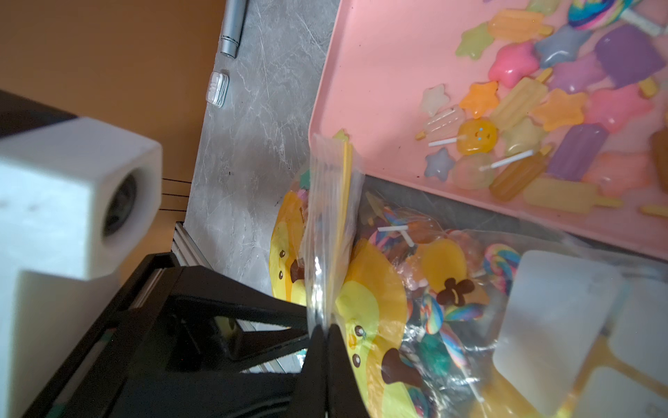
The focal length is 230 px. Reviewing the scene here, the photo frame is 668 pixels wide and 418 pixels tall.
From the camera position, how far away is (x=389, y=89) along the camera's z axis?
8.06 inches

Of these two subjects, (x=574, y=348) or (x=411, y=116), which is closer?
(x=574, y=348)

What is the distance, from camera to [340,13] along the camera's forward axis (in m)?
0.24

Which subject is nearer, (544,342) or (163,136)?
(544,342)

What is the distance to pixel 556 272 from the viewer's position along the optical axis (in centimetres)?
9.6

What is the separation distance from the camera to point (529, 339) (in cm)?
10.0

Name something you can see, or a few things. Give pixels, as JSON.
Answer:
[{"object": "clear ziploc bag", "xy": [398, 289]}]

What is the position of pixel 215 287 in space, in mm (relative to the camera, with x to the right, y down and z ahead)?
(-54, 38, 115)

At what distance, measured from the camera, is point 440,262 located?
133 mm

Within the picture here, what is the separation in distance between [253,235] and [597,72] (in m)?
0.35

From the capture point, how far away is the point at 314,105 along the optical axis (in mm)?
256

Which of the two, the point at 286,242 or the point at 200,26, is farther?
the point at 200,26

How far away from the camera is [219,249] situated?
0.42 meters

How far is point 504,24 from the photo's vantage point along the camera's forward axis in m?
0.15

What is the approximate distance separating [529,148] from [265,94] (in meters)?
0.33

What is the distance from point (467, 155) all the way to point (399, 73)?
3.54 inches

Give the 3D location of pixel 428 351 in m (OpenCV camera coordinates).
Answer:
(0.059, 0.079, 0.134)

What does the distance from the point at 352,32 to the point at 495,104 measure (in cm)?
16.1
